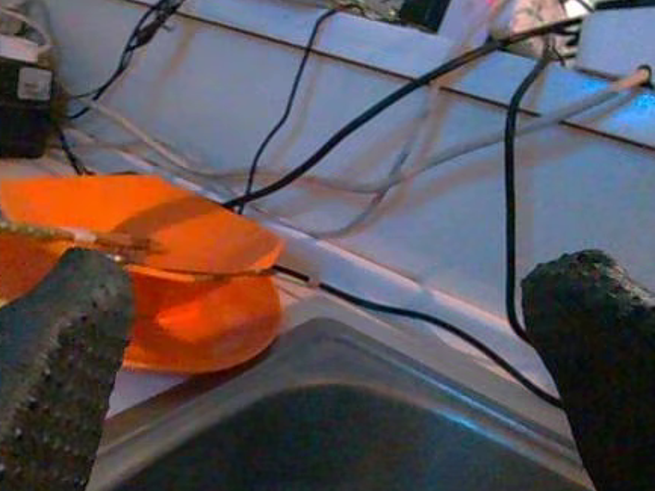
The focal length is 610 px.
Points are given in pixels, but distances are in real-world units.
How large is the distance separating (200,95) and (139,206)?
150mm

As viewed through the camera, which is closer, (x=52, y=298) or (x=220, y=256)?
(x=52, y=298)

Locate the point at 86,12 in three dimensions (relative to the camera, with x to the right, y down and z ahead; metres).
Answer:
(-0.264, -0.256, 0.642)

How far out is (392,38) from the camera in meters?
0.466

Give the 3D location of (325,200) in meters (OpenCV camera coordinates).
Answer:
(-0.003, -0.040, 0.524)

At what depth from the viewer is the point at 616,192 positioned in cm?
40.8

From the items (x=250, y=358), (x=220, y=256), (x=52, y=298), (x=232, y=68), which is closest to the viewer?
(x=52, y=298)

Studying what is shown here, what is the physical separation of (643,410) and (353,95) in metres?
0.440

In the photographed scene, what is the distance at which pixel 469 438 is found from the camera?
15.92 inches

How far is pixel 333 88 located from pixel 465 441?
28.7 centimetres

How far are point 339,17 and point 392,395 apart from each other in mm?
294

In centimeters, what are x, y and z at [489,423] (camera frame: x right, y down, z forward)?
(10.6, 11.8, 41.3)

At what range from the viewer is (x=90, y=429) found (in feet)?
0.248

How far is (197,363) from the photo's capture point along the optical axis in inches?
13.87

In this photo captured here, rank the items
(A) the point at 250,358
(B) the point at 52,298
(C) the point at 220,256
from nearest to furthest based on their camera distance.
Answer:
(B) the point at 52,298
(A) the point at 250,358
(C) the point at 220,256

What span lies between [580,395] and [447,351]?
0.403 meters

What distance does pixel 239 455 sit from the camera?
1.163ft

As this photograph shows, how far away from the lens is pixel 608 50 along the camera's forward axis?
0.387 meters

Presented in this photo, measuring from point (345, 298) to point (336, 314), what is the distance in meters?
0.031

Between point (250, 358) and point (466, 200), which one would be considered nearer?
point (250, 358)

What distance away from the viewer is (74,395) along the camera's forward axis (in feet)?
0.229

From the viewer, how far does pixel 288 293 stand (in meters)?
0.499

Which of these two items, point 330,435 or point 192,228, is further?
point 192,228
